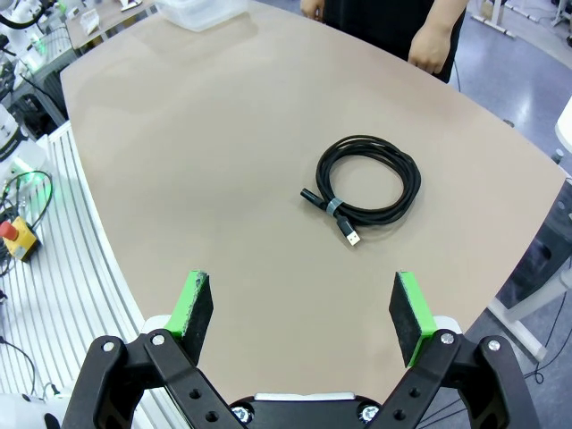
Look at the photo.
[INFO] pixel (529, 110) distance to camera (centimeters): 160.7
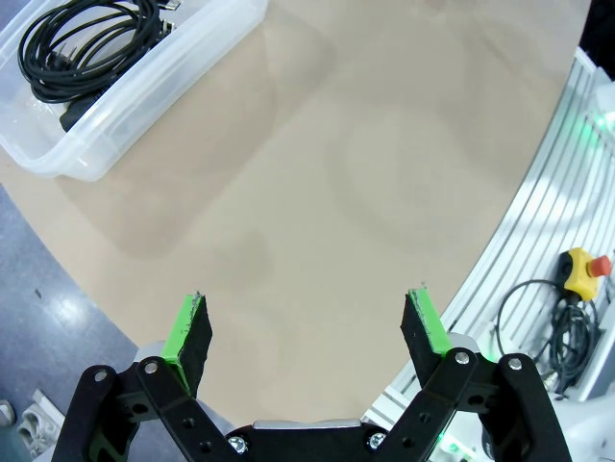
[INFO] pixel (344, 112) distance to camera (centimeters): 37.1
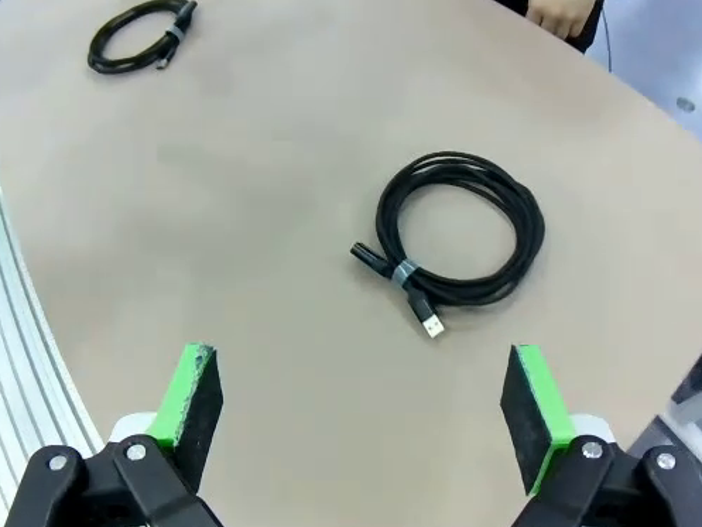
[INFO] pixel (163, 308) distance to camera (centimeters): 39.8
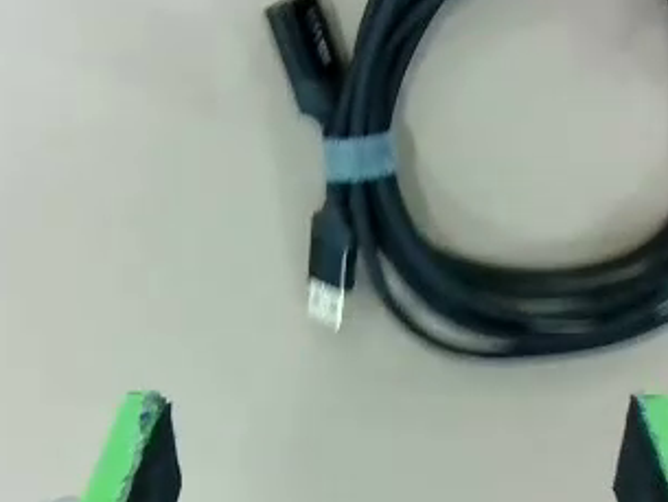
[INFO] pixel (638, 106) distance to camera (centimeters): 21.6
